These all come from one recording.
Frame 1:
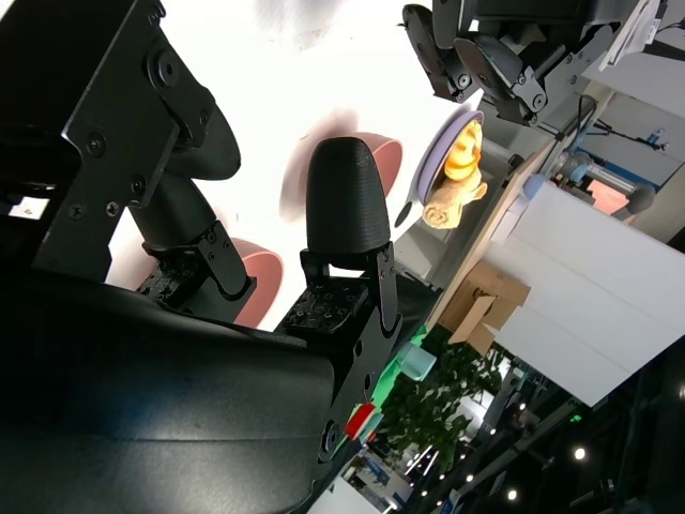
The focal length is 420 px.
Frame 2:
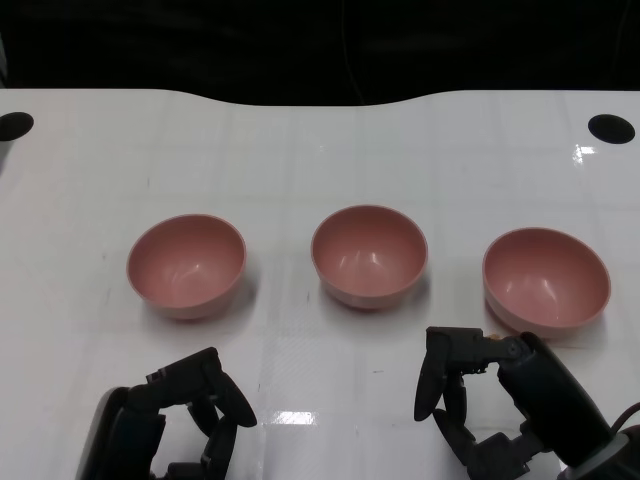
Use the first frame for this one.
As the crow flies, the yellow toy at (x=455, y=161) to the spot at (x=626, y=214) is two hundred twenty-one centimetres.
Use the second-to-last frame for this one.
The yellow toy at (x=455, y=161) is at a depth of seventy-one centimetres.
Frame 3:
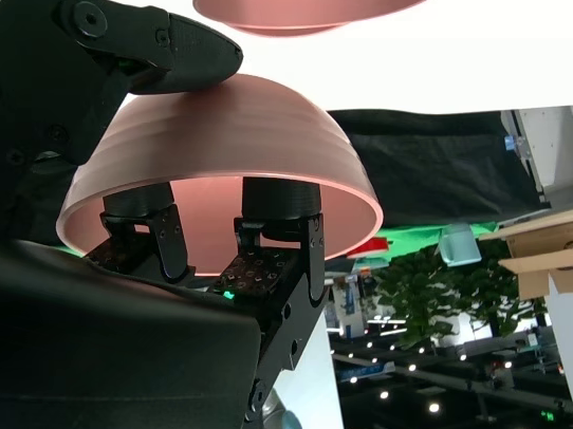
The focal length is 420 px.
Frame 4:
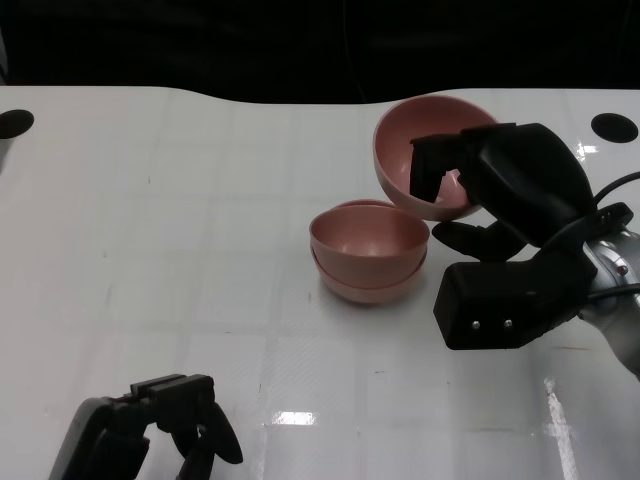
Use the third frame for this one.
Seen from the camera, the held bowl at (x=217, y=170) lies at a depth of eleven centimetres.
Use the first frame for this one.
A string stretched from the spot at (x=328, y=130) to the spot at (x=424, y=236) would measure two hundred seventeen centimetres.
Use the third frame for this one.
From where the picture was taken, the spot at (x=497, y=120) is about one hundred two centimetres away.
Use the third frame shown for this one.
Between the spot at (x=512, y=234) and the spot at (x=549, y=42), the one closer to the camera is the spot at (x=549, y=42).
